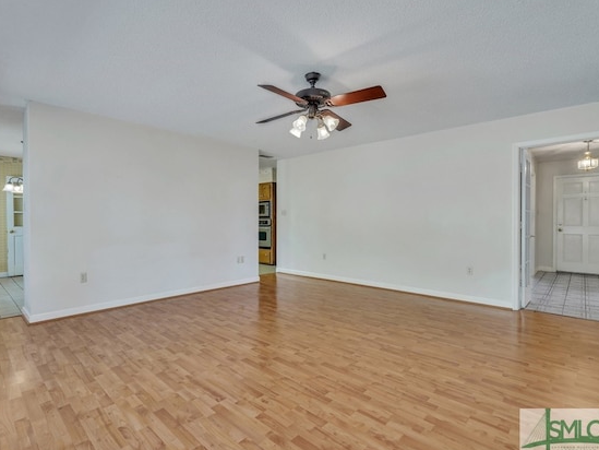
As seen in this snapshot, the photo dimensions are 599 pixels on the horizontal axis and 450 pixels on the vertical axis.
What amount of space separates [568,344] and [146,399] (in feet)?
12.1

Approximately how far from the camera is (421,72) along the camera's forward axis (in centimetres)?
290

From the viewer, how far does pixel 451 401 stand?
214 centimetres

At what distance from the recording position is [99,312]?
3918 mm

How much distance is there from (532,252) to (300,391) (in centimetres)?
682

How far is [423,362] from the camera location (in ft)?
8.91

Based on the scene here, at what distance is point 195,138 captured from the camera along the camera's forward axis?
16.4ft

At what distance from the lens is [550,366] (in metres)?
2.68

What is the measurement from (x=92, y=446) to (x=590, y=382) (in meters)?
3.28

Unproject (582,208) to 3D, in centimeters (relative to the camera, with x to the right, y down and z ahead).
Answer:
(599, -36, 712)

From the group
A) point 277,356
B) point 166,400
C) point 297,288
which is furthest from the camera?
point 297,288

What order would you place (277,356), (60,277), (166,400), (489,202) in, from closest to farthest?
1. (166,400)
2. (277,356)
3. (60,277)
4. (489,202)

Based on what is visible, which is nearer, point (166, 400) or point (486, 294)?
point (166, 400)

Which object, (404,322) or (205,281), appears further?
(205,281)

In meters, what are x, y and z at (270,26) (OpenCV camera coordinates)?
(-0.20, -1.34, 2.14)

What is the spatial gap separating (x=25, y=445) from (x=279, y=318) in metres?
2.52

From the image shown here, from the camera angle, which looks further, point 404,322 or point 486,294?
point 486,294

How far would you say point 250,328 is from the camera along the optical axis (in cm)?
347

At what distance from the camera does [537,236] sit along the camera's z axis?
7.62 meters

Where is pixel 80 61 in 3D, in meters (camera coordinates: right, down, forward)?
(-1.82, -1.36, 2.55)

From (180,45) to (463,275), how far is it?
14.8 ft

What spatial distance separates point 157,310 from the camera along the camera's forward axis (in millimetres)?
4065

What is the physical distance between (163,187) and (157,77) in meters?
2.08
